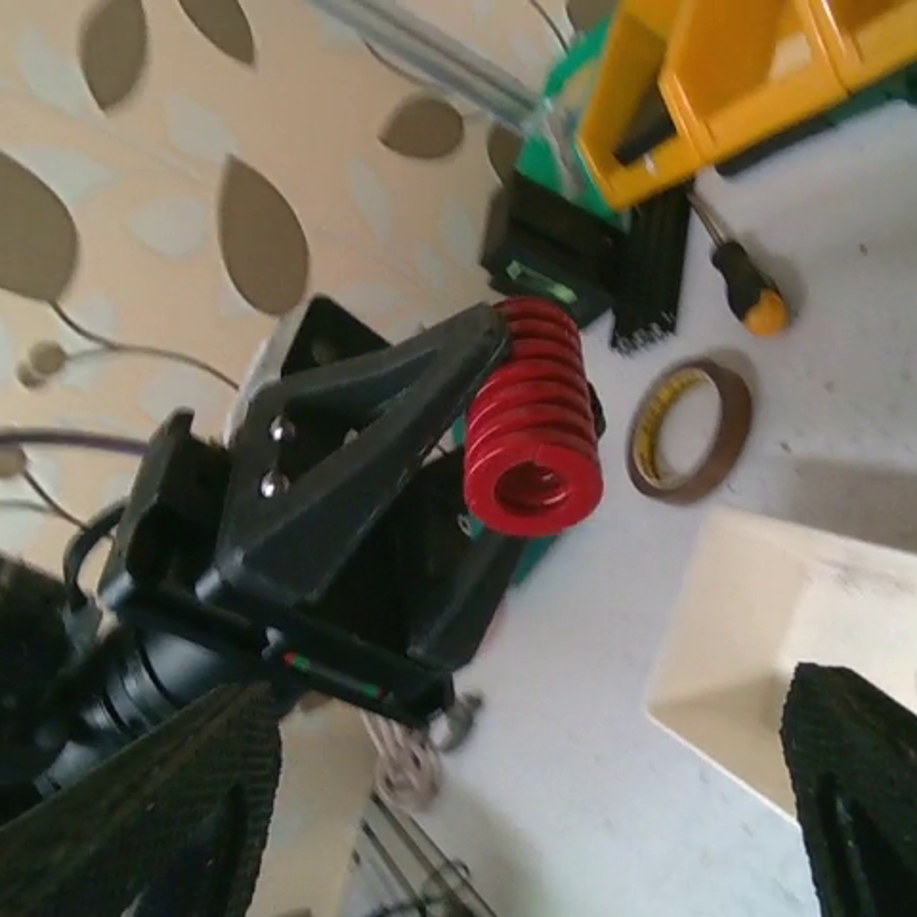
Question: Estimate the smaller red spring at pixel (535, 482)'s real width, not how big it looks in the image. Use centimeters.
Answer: Close to 2.8 cm.

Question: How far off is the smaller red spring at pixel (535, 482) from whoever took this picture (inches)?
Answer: The depth is 6.5 in.

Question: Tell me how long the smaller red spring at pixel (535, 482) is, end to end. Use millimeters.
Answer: Around 59 mm long.

